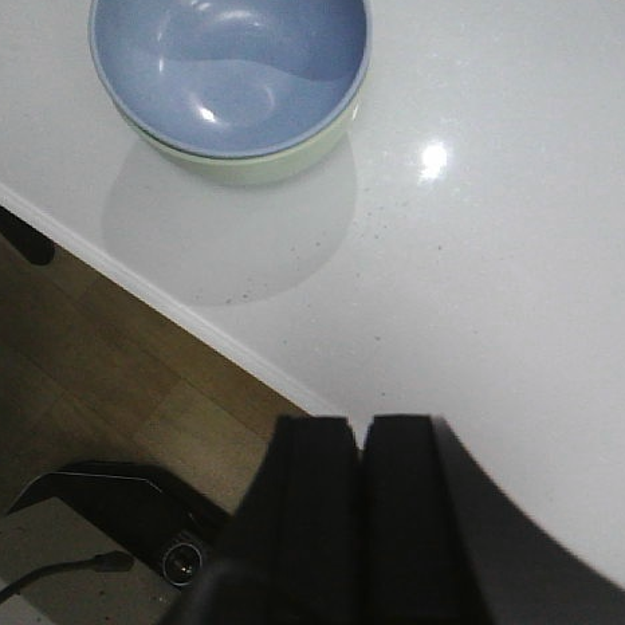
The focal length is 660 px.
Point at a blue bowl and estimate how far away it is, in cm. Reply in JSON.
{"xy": [228, 69], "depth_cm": 37.5}
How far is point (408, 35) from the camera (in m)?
0.411
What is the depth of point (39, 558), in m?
0.740
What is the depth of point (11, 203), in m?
0.371
